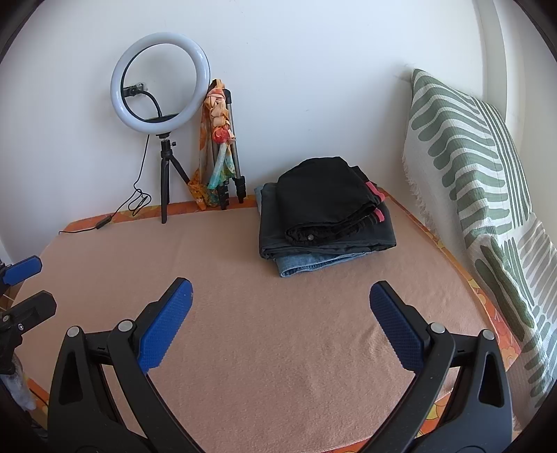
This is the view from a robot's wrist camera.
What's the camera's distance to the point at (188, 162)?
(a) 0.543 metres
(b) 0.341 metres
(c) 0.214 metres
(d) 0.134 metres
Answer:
(a)
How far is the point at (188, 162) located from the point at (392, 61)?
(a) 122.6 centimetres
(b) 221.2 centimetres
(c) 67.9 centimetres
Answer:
(c)
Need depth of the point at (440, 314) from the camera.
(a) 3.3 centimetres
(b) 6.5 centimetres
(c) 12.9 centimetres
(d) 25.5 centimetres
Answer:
(d)
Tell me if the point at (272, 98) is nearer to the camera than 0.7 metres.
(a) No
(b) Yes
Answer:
(b)
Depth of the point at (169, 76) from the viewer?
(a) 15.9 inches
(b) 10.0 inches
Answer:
(a)
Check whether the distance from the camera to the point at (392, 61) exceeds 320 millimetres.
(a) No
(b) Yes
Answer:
(b)
